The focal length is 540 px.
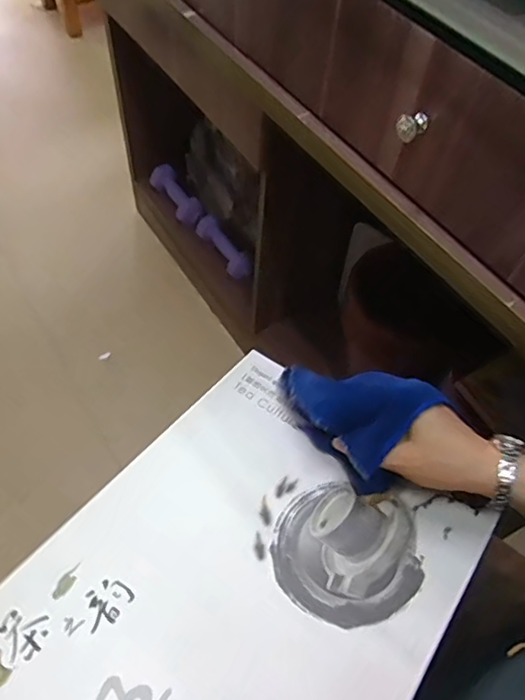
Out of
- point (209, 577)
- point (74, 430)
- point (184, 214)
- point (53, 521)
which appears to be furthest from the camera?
point (184, 214)

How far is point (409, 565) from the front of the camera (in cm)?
41.5

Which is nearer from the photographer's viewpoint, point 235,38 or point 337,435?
point 337,435

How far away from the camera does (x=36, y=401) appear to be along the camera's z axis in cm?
118.6

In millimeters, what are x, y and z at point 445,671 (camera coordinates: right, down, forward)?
(144, 253, 425)

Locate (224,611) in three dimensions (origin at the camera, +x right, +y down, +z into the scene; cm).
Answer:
(-2.7, 18.8, 39.0)

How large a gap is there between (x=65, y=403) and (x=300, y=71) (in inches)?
34.24

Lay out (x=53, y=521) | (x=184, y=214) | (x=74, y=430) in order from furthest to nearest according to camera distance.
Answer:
(x=184, y=214)
(x=74, y=430)
(x=53, y=521)

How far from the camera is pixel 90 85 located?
75.54 inches

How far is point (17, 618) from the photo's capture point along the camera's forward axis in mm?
382

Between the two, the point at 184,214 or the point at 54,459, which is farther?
the point at 184,214

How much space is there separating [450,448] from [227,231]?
0.977m

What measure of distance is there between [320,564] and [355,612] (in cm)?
4.1

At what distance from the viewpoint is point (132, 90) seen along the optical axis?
4.028 ft

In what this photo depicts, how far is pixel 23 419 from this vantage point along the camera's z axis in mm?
1161

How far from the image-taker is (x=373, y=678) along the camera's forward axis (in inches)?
14.16

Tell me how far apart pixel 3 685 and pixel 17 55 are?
85.40 inches

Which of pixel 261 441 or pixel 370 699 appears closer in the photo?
pixel 370 699

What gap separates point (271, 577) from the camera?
0.408 m

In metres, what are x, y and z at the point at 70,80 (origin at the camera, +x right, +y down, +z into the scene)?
(-0.686, -0.963, 1.930)

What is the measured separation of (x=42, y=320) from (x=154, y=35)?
70.7 centimetres

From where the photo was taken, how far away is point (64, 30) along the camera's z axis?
78.82 inches

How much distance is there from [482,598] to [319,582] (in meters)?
0.182
